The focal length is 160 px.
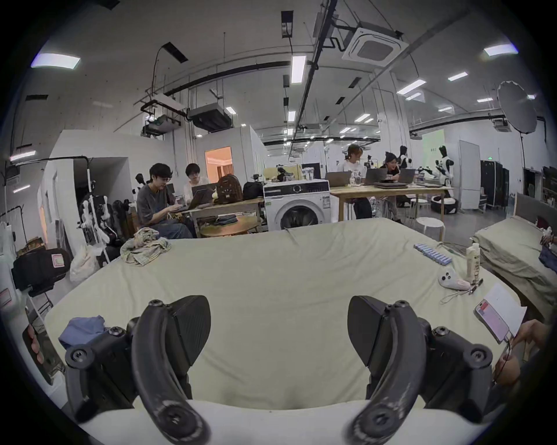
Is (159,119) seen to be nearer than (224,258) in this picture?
No

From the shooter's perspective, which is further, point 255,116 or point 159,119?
point 255,116

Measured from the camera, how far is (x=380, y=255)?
0.595 metres

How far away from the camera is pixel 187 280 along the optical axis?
570mm

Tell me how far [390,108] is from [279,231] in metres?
6.510

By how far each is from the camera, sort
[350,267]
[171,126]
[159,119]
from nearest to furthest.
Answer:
[350,267], [159,119], [171,126]

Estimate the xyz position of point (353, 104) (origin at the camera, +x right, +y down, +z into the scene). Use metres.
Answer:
(2.946, -4.660, 4.981)

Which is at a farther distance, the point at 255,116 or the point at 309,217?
the point at 255,116

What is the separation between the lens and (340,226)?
40.41 inches

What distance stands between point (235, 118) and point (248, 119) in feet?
1.601

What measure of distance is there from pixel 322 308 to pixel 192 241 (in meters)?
0.961

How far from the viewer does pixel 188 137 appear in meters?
4.964

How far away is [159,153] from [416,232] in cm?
652.1

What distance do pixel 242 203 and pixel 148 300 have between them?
112.9 cm

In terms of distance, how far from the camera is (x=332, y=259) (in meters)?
0.636

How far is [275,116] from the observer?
5.532 meters

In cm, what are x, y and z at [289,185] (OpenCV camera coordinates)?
(9.9, -32.3, 138.8)

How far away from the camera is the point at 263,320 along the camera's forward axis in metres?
0.376

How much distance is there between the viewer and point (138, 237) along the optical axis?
0.820 meters

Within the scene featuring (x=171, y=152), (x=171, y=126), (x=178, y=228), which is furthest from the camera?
(x=171, y=152)

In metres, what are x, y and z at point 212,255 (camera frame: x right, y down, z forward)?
(-0.342, 0.170, 0.800)

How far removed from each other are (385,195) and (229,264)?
1484mm

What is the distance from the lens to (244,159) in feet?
18.851
